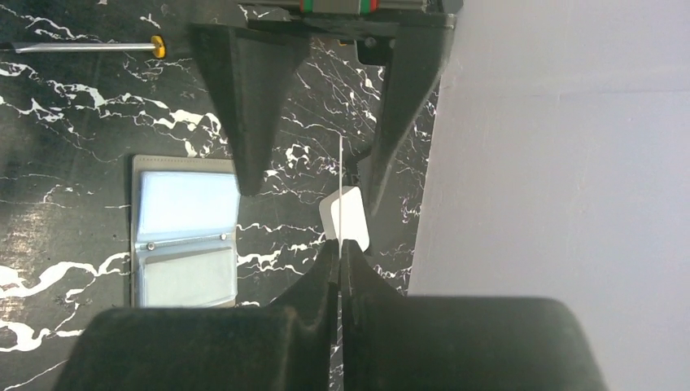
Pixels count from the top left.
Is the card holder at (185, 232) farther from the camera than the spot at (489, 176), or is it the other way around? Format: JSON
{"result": "spot at (489, 176)"}
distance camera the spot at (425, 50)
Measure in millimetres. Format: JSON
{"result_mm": 131}
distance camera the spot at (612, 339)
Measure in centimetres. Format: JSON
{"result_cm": 52.4}
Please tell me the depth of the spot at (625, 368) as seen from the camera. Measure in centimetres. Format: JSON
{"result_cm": 51.0}
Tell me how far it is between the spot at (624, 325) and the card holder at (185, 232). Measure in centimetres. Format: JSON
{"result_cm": 61.5}
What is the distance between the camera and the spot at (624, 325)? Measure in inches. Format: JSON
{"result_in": 20.4}
